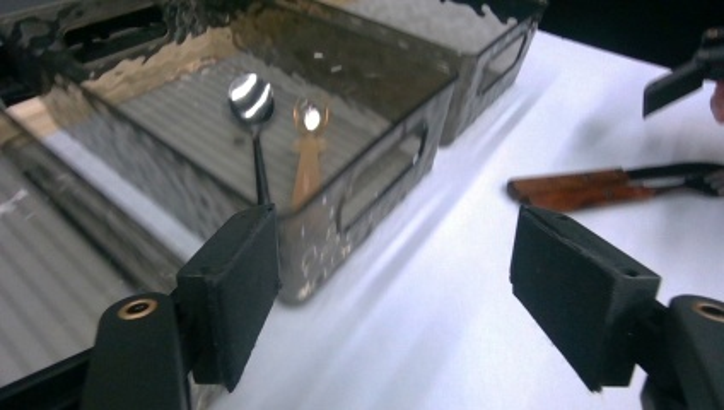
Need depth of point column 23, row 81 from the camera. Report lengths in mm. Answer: 256 millimeters.
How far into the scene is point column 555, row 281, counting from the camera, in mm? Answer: 81 millimeters.
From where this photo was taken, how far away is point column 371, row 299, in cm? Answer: 20.6 centimeters.
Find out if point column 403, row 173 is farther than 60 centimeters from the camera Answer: No.
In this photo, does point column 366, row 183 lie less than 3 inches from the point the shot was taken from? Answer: No.
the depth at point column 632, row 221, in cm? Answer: 26.0 centimeters.
